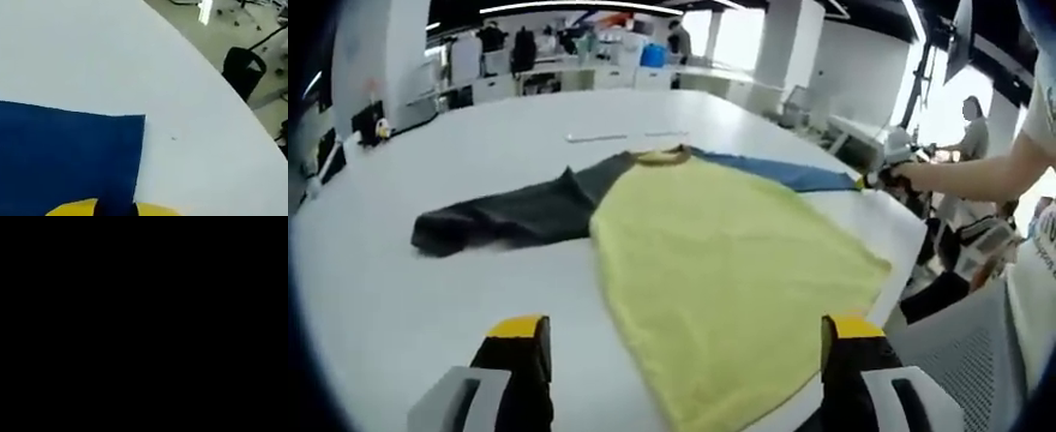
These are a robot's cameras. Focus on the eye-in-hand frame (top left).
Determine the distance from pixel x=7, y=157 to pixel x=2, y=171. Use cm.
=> 1.1
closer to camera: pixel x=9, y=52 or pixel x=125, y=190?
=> pixel x=125, y=190
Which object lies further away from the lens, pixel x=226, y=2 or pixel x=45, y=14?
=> pixel x=226, y=2
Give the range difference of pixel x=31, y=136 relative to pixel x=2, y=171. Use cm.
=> 2.2
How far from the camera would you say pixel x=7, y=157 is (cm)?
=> 12.9
